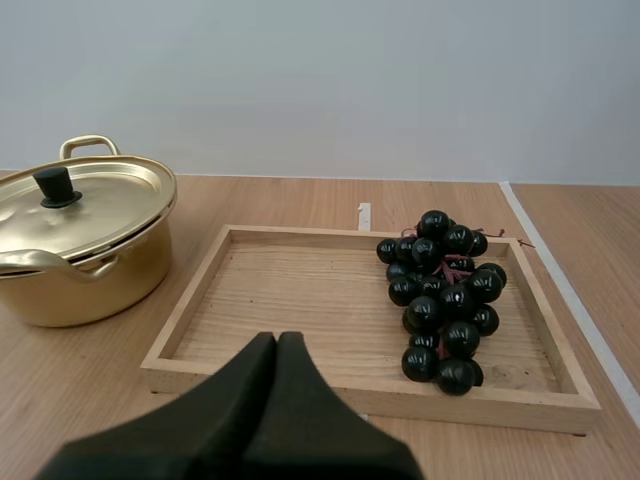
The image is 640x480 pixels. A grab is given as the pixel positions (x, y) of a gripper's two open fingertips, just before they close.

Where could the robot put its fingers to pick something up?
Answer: [[377, 297], [505, 313]]

